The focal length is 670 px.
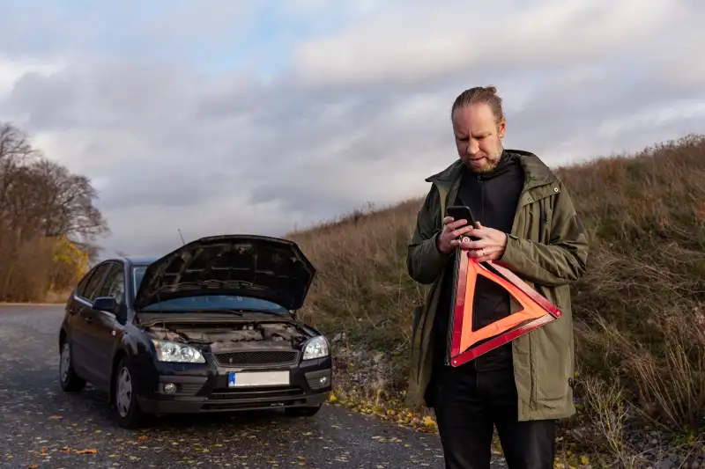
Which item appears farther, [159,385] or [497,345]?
[159,385]

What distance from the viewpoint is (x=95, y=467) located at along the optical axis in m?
5.19

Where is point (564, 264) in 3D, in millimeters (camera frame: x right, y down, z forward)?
(751, 106, 2383)

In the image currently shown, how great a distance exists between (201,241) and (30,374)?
5092 mm

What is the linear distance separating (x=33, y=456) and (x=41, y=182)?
40904 millimetres

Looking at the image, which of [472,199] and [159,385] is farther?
[159,385]

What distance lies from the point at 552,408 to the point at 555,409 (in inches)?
0.8

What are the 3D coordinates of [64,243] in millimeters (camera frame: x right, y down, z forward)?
(-17272, 529, 40344)

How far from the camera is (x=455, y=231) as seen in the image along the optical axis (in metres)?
2.36

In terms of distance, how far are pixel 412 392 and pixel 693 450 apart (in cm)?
370

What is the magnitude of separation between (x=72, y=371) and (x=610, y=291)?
21.6ft

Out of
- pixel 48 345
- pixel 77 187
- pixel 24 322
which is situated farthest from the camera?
pixel 77 187

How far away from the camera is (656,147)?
45.0ft

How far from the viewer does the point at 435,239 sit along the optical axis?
2523 mm

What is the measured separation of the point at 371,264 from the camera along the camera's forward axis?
13359mm

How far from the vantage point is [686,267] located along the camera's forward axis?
25.4ft

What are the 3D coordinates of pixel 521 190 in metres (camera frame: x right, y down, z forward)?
(0.63, -0.16, 2.51)

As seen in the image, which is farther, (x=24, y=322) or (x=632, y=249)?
(x=24, y=322)

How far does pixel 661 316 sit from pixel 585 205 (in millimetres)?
4479

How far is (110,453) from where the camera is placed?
18.4ft

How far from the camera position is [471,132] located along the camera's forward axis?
8.03 ft

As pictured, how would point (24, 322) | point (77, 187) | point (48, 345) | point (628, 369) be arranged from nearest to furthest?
1. point (628, 369)
2. point (48, 345)
3. point (24, 322)
4. point (77, 187)

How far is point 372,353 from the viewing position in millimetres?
9914
